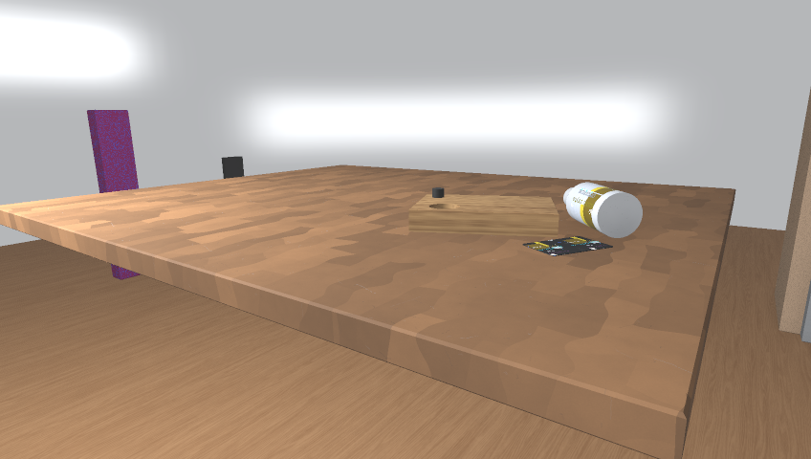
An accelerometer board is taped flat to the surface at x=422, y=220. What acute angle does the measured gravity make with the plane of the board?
0 degrees
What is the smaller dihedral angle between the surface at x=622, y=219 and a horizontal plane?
90 degrees
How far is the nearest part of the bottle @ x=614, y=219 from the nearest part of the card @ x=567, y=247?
1.8 centimeters
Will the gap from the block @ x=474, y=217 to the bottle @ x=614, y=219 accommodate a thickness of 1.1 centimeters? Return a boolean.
true
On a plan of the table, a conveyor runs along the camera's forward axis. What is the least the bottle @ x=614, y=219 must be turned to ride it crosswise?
87 degrees
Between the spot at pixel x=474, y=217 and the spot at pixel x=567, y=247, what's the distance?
11.8 centimeters
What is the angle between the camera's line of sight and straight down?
77 degrees
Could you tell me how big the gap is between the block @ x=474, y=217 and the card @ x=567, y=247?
0.7 centimeters
